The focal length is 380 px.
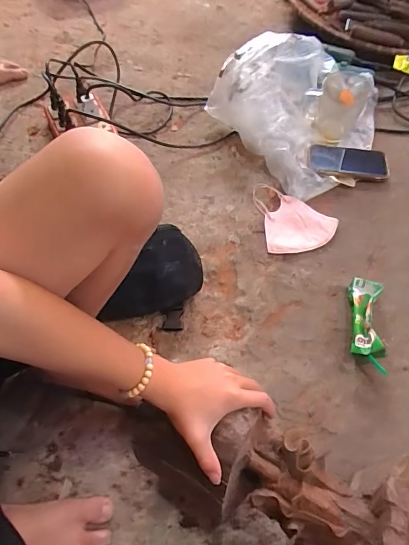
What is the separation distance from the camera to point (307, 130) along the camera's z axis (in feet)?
2.364

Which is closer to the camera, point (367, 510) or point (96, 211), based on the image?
point (96, 211)

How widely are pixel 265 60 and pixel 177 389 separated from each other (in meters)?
0.597

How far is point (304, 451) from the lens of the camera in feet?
1.191

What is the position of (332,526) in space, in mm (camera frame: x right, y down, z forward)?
(114, 226, 341)

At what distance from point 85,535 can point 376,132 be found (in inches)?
31.85

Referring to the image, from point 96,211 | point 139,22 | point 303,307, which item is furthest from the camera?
point 139,22

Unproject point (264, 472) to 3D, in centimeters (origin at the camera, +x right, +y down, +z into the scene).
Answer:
(5.9, 19.4, 37.2)

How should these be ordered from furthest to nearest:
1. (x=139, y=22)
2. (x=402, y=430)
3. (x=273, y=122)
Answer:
(x=139, y=22), (x=273, y=122), (x=402, y=430)

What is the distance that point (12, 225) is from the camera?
0.902ft

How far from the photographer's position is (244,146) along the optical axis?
0.742 metres

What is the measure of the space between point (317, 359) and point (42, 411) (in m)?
0.382

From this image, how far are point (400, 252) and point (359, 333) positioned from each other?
18.1cm

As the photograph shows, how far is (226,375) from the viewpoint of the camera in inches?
15.42

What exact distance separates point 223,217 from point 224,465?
421mm

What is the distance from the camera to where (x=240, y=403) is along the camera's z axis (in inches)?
14.79

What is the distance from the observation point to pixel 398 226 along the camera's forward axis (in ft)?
2.107

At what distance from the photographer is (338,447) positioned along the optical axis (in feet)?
1.606

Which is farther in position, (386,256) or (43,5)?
(43,5)

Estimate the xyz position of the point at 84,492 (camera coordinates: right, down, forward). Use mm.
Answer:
(-147, 270, 471)

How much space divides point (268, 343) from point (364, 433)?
0.168m

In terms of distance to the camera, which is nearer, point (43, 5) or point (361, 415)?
point (361, 415)

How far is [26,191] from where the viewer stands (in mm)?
265
